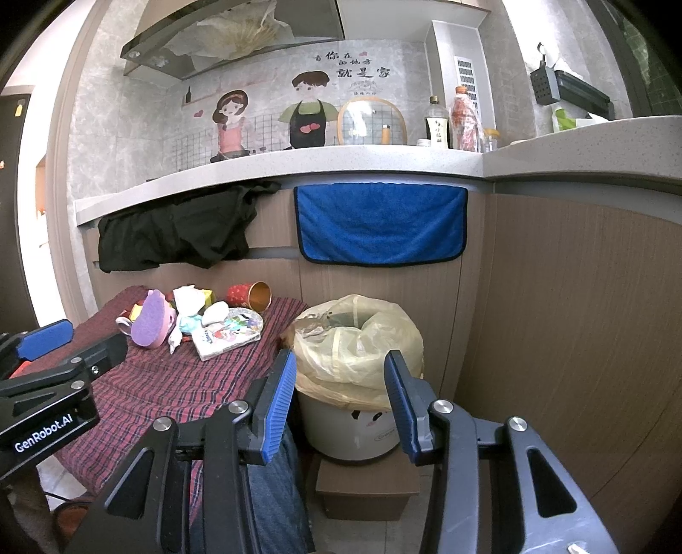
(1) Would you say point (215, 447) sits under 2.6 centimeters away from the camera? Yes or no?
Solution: no
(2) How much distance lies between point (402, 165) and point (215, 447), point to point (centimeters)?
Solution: 51.9
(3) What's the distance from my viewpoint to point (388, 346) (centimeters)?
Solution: 39.1
